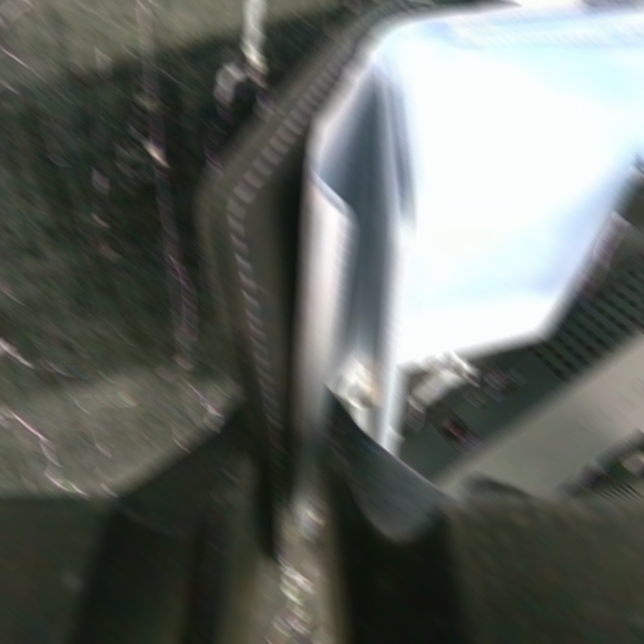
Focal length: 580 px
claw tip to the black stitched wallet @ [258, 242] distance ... 7.3 cm
